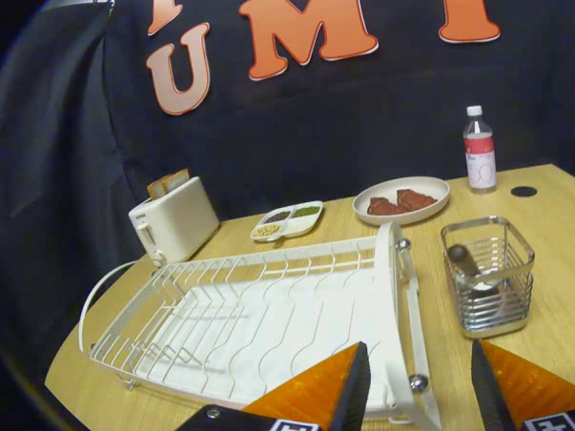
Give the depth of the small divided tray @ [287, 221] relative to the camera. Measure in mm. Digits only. 661
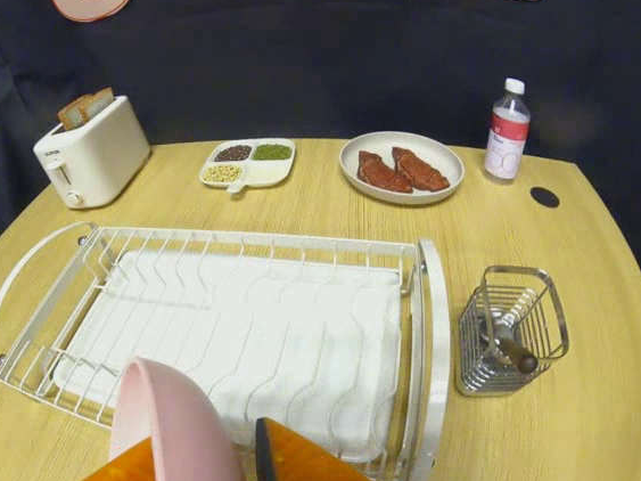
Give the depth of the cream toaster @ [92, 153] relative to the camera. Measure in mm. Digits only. 488
